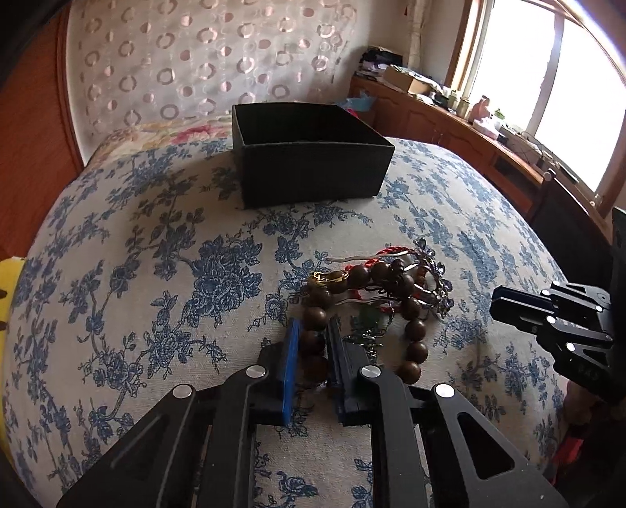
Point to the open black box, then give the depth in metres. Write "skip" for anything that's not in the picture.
column 308, row 152, 0.161 m

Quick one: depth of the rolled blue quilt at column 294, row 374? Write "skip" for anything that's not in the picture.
skip

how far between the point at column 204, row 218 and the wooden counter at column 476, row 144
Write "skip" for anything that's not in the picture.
1.416 m

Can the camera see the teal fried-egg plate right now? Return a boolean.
false

